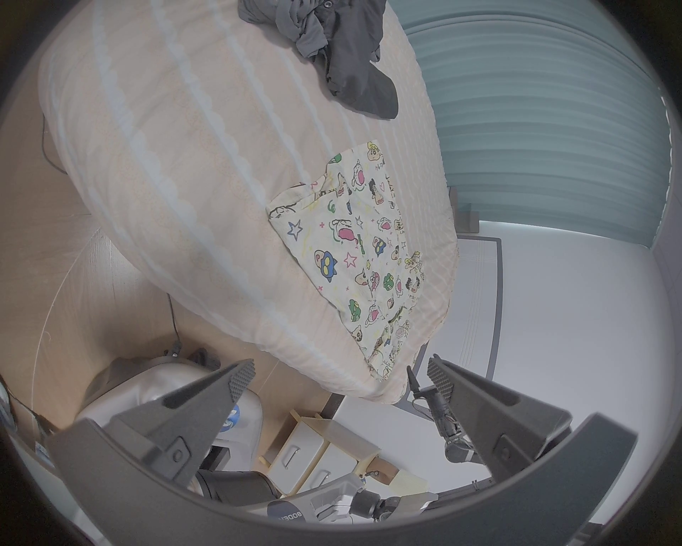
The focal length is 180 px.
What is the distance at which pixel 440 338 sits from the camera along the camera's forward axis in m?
1.04

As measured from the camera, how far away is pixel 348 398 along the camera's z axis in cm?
103.9

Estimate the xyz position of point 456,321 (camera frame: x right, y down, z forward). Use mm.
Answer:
(760, 313, 1061)

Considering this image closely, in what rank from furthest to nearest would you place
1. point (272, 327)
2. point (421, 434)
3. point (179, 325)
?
point (421, 434)
point (179, 325)
point (272, 327)

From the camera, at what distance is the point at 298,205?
0.657ft

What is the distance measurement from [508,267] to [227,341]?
1798 millimetres

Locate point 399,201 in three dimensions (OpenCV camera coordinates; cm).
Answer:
(16.7, -20.4, 48.6)

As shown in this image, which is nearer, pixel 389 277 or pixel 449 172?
pixel 389 277

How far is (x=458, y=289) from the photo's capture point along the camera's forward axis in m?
1.19

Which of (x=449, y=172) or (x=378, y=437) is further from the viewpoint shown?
(x=449, y=172)

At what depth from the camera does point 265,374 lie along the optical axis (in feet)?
2.34

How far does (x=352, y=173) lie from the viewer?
308 mm

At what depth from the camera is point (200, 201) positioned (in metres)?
0.14

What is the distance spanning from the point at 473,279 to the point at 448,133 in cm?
118.2

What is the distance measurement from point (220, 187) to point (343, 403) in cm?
127.0

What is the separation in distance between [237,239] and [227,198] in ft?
0.14

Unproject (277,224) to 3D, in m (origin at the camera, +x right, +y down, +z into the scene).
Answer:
(-0.072, -0.056, 0.203)

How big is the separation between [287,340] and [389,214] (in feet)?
1.19

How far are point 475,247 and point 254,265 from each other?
5.609 ft

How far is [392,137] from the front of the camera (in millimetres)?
428

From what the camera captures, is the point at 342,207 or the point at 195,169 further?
the point at 342,207

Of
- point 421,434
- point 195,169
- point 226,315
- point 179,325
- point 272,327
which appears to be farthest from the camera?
point 421,434

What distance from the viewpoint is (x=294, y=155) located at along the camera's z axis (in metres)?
0.22
